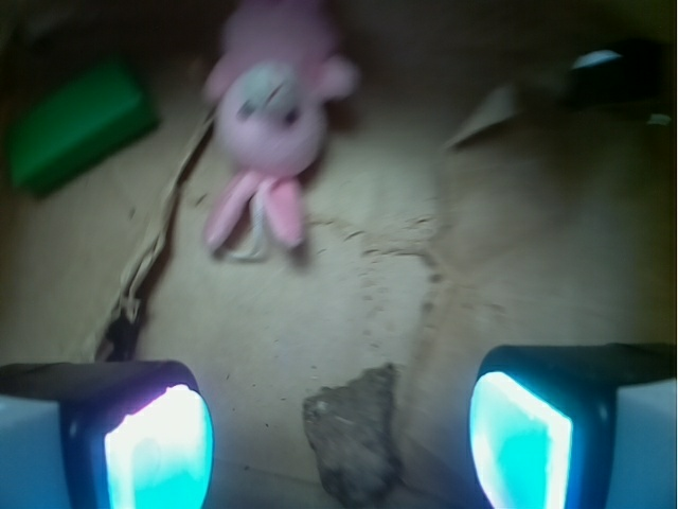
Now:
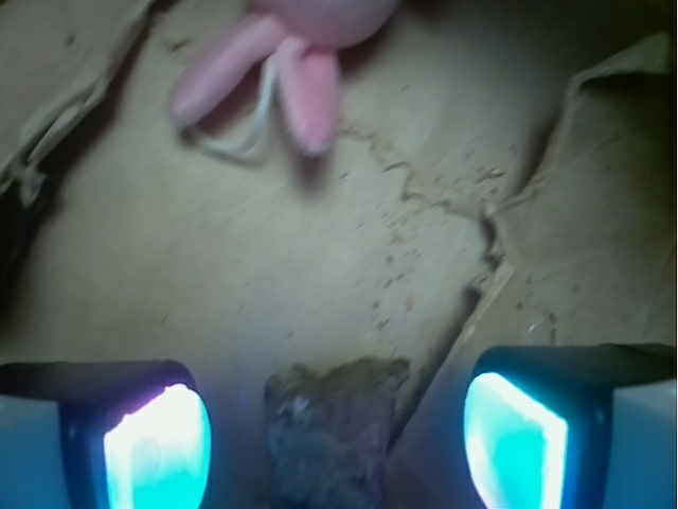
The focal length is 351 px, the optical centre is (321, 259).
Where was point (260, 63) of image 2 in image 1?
[249, 200]
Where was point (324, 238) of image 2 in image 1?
[319, 294]
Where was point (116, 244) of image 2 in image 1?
[188, 333]
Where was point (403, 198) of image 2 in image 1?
[364, 255]
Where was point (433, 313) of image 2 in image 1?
[407, 326]
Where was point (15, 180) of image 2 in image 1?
[122, 307]
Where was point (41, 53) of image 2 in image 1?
[114, 225]
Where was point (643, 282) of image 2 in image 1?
[562, 261]
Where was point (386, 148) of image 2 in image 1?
[344, 225]
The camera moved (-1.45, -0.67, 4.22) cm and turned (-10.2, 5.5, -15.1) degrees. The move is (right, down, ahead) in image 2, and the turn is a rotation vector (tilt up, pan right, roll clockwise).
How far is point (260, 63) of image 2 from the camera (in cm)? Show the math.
In image 1: (249, 200)
Lens distortion: small
Without the rotation = (249, 200) rotated by (10.2, -5.5, 15.1) degrees = (237, 108)
Shift in y = 108 - 63 = 45 px
Pixels from centre = 108 - 259 = -151 px
Depth = (focal length × move down - pixels from centre × move ahead) / shift = (351 × (-0.67) - (-151) × 4.22) / 45 = (-235.17 - (-637.22)) / 45 = 402.05 / 45 = 8.9 cm
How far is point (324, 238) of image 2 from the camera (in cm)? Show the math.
In image 1: (319, 294)
Lens distortion: small
Without the rotation = (319, 294) rotated by (10.2, -5.5, 15.1) degrees = (285, 226)
Shift in x = 285 - 324 = -39 px
Pixels from centre = 285 - 321 = -36 px
Depth = (focal length × move right - pixels from centre × move ahead) / shift = (351 × (-1.45) - (-36) × 4.22) / (-39) = (-508.95 - (-151.92)) / (-39) = -357.03 / (-39) = 9.2 cm
